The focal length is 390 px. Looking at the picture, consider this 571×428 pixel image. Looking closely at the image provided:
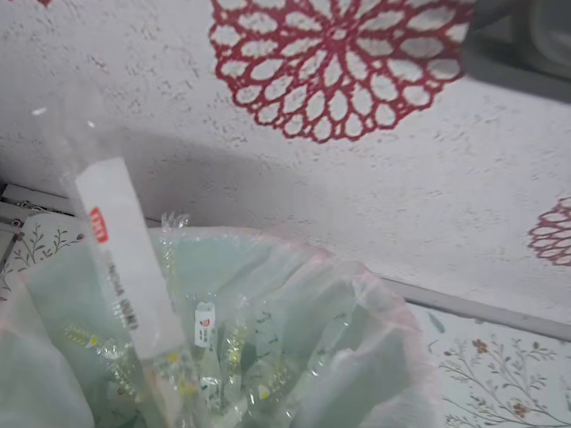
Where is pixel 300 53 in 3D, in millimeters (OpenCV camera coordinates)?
(7, -122, 341)

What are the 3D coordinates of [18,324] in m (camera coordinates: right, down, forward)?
(-0.130, 0.050, 0.164)

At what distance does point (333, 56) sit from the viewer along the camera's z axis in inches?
13.45

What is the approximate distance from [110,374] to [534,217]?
1.468 feet

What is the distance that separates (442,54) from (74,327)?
0.327 metres

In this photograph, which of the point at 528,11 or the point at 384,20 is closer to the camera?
the point at 528,11

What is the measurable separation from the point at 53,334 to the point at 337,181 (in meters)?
0.324

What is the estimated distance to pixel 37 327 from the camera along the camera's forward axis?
0.582 ft

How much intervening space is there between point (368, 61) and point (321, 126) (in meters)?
0.069

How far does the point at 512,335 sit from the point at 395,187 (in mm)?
267

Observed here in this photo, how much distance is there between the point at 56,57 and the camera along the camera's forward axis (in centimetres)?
34.8

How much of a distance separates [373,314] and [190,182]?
0.309 meters

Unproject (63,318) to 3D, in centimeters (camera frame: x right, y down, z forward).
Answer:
(-13.1, 5.8, 20.3)

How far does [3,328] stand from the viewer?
154 mm

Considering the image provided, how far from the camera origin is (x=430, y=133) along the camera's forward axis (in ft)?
1.293

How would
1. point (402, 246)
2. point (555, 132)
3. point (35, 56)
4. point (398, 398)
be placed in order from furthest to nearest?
1. point (402, 246)
2. point (555, 132)
3. point (35, 56)
4. point (398, 398)

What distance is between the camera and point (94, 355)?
240 mm

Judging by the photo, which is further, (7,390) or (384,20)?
(384,20)

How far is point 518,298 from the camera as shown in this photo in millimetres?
587

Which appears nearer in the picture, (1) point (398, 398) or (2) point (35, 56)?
(1) point (398, 398)

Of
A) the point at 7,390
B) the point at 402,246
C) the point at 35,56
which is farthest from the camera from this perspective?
the point at 402,246

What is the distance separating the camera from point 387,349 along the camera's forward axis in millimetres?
208

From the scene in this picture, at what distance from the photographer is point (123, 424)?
28.0cm
